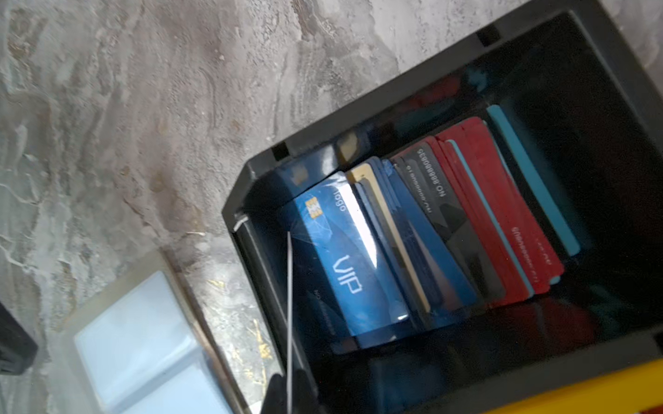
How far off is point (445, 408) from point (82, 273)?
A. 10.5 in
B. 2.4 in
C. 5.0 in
A
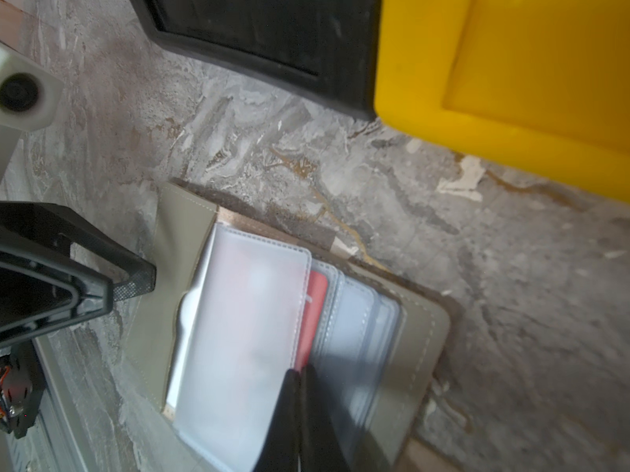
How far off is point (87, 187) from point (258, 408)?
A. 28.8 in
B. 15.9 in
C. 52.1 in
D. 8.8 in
D
